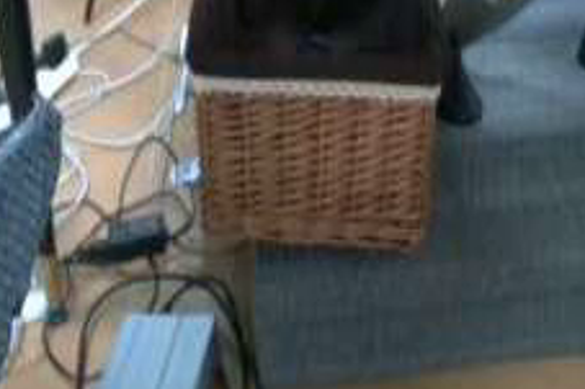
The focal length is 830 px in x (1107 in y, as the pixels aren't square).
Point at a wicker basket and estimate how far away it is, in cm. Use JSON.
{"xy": [313, 161], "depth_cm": 104.7}
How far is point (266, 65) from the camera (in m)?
0.999
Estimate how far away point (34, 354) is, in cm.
118.6
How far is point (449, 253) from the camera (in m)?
1.098
